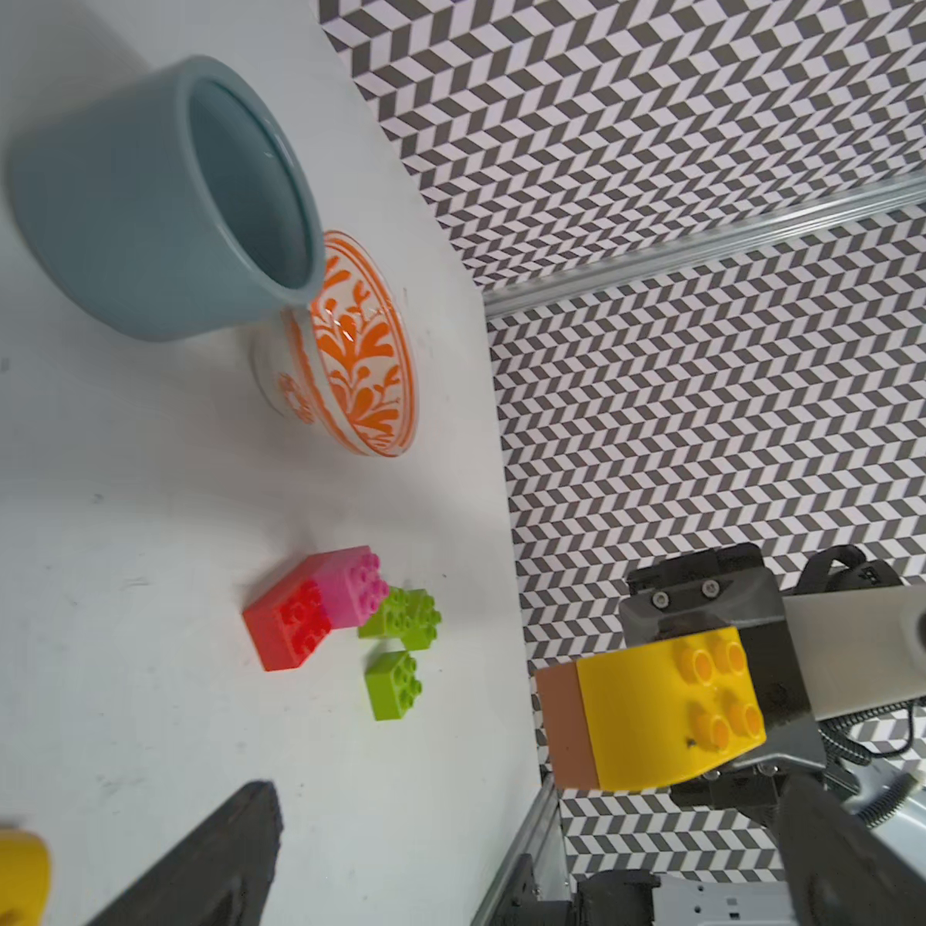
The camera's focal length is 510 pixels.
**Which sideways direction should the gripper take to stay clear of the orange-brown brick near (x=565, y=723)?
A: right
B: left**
B

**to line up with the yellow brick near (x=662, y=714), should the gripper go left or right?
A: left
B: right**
B

